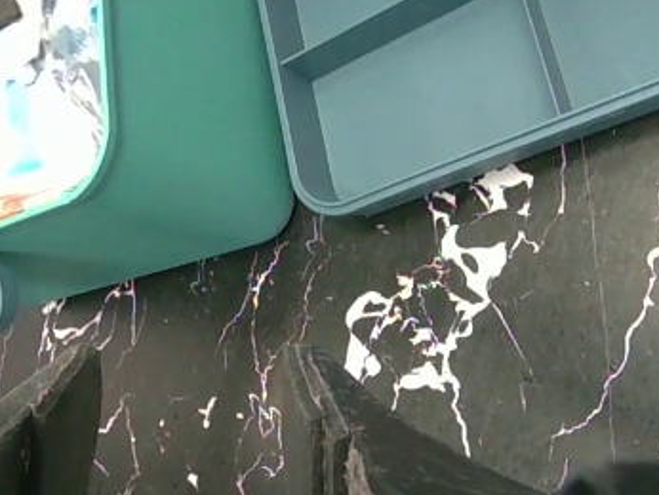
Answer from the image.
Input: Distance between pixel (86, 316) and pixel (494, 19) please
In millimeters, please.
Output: Estimated: 262 mm.
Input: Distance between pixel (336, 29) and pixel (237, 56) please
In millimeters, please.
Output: Estimated: 53 mm.
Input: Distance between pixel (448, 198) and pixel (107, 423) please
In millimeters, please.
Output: Estimated: 219 mm.
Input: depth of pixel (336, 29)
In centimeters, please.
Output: It's roughly 35.2 cm from the lens.
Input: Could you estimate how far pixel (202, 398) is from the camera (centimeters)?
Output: Estimated at 36.3 cm.
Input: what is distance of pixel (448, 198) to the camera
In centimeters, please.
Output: Pixel (448, 198) sits about 31.3 cm away.
